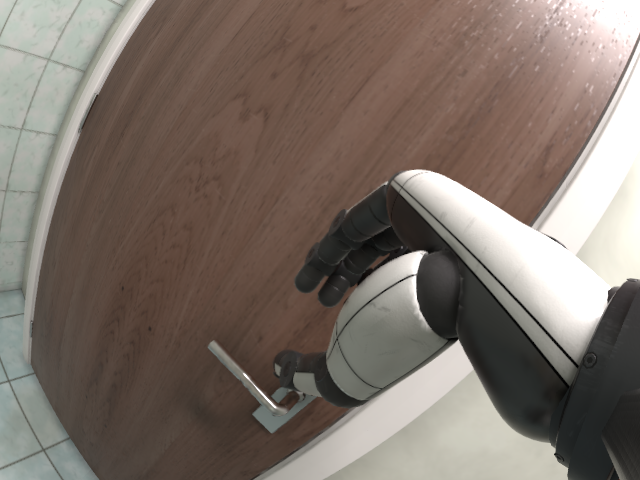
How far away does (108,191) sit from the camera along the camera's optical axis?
1.677ft

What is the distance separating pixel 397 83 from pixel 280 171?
0.572 feet

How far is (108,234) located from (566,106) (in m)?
0.740

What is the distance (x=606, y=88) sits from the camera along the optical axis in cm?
23.0

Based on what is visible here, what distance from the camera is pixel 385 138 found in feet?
1.085

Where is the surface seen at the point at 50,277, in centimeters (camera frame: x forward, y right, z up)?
(64.4, -74.1, -10.3)

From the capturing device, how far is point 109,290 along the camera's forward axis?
521 millimetres

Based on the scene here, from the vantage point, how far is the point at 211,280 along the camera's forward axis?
16.57 inches

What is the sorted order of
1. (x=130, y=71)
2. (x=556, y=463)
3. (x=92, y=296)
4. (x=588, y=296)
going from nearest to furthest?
(x=588, y=296) → (x=556, y=463) → (x=130, y=71) → (x=92, y=296)

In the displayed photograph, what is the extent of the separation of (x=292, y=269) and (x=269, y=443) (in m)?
0.274

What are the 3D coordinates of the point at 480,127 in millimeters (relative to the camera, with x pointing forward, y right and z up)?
(293, 171, 120)

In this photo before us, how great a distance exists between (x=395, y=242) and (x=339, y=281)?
61 millimetres

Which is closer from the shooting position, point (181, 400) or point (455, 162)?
point (455, 162)

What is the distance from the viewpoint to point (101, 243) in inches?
20.66

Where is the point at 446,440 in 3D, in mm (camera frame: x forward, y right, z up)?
(413, 205, -325)

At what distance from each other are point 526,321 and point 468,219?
44mm

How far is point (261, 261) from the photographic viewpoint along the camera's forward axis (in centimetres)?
39.0

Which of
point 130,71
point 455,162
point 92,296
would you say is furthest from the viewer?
point 92,296

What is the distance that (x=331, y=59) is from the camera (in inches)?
13.69

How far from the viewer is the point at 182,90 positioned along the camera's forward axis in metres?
0.435

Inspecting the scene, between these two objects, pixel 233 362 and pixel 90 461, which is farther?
pixel 90 461

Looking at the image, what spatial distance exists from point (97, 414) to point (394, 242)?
87.6 centimetres

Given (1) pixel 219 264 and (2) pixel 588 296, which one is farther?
(1) pixel 219 264
